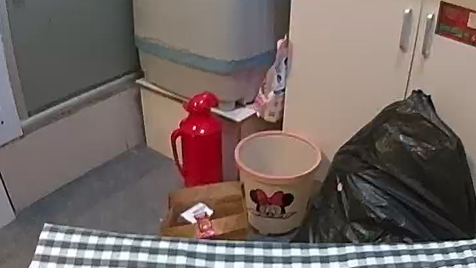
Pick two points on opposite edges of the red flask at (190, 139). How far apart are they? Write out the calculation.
Actual size ≈ 15.1 cm
Edge pixels: (170, 140), (222, 138)
Apparent size = √((222 - 170)² + (140 - 138)²) = 52 px
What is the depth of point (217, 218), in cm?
86.3
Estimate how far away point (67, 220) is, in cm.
117.2
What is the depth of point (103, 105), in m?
1.321
